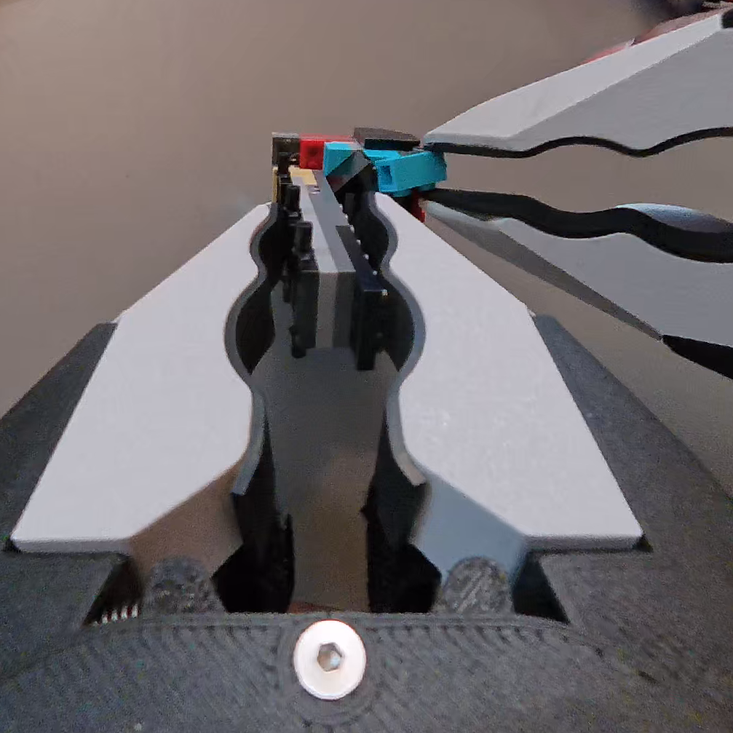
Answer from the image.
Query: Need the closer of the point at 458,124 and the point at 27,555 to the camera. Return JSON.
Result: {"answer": "point at 27,555"}
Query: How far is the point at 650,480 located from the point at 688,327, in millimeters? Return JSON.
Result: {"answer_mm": 69}
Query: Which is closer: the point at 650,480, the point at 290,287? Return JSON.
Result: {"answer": "point at 650,480"}
